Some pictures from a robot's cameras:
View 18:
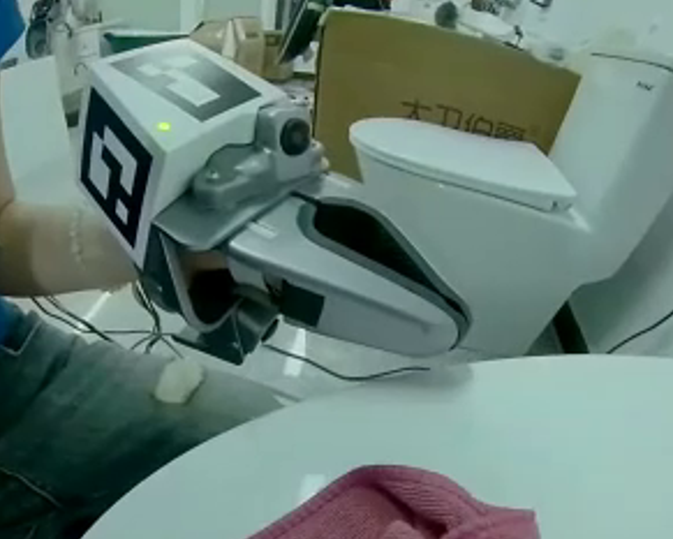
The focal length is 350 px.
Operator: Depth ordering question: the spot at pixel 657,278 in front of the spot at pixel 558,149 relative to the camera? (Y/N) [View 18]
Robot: Y.
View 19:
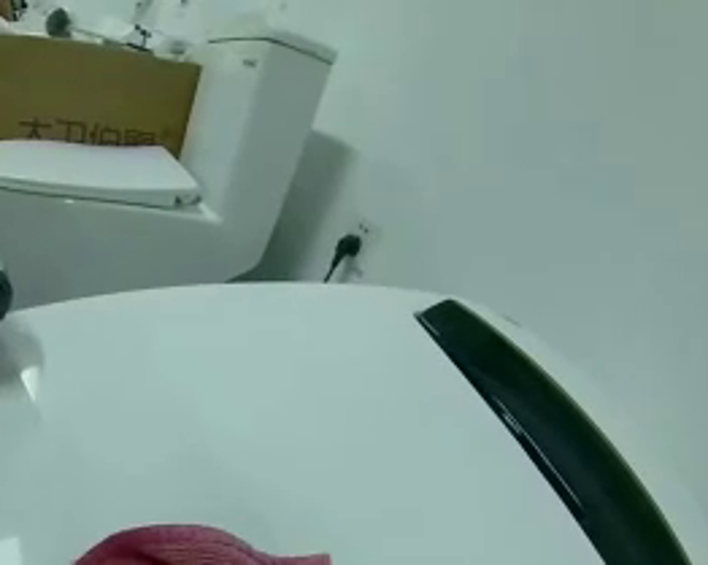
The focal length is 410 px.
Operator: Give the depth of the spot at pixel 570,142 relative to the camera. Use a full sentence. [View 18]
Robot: The spot at pixel 570,142 lies at roughly 70.8 cm from the camera.
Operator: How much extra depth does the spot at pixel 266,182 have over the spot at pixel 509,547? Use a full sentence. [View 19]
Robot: With the spot at pixel 509,547 set to zero depth, the spot at pixel 266,182 sits at 58.9 cm.
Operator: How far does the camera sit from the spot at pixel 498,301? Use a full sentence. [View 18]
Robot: The range from the camera to the spot at pixel 498,301 is 71.0 cm.
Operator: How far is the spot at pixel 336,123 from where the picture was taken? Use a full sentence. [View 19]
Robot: The picture puts the spot at pixel 336,123 at a depth of 88.4 cm.
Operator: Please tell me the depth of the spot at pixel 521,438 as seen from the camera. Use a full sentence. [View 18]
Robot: The distance from the camera to the spot at pixel 521,438 comes out to 12.7 cm.
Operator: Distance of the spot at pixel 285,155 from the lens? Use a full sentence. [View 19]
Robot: The picture puts the spot at pixel 285,155 at a depth of 75.5 cm.
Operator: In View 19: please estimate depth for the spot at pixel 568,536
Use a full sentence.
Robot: Along the camera's viewing axis, the spot at pixel 568,536 is 19.1 cm out.
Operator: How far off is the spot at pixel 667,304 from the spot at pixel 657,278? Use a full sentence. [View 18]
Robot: The actual distance between the spot at pixel 657,278 and the spot at pixel 667,304 is close to 6.8 cm.
